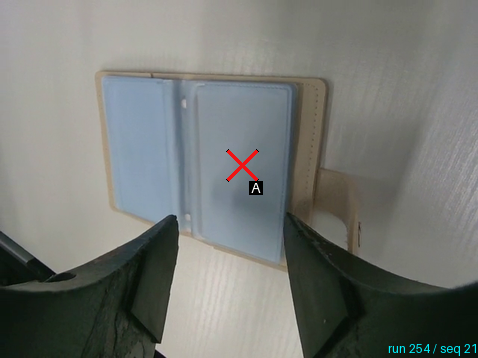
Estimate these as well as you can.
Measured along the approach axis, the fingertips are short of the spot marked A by 3.1 centimeters.
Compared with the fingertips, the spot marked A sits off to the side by 0.6 centimeters to the right.
